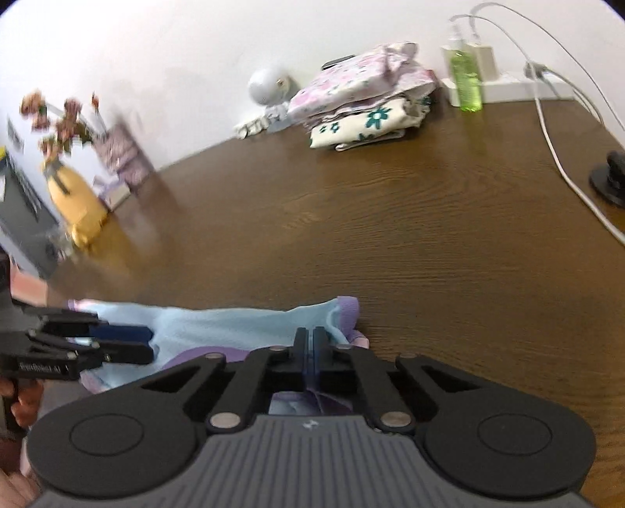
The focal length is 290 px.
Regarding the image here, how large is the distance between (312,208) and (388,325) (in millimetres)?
156

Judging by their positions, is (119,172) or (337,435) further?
(119,172)

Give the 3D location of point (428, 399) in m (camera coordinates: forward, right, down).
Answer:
(0.066, 0.030, 0.034)

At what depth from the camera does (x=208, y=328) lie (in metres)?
0.212

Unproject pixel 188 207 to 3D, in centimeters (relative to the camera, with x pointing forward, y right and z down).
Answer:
(44.5, -20.4, -9.6)

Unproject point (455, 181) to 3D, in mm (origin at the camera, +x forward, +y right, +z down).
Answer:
(229, 126, -74)

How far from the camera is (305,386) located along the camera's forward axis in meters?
0.089

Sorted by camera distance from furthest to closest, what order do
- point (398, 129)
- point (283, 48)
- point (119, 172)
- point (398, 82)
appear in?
point (119, 172) → point (283, 48) → point (398, 129) → point (398, 82)

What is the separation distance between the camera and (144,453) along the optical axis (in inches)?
1.61

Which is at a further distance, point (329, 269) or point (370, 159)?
point (370, 159)

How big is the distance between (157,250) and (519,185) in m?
0.448

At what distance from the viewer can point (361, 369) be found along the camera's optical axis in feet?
0.271

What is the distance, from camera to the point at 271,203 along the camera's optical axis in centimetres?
32.8

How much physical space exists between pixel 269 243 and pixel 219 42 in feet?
1.807

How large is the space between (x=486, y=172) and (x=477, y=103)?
16.6 cm

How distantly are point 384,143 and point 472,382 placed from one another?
1.024 ft

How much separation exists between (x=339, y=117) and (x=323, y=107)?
26mm

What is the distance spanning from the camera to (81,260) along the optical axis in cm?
60.9

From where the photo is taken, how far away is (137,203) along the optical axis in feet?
2.234

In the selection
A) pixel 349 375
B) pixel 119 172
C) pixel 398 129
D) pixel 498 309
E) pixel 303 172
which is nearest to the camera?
pixel 349 375

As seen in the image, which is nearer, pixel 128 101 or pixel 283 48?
pixel 283 48

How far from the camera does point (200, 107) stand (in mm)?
653

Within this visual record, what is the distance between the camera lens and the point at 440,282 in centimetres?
17.2
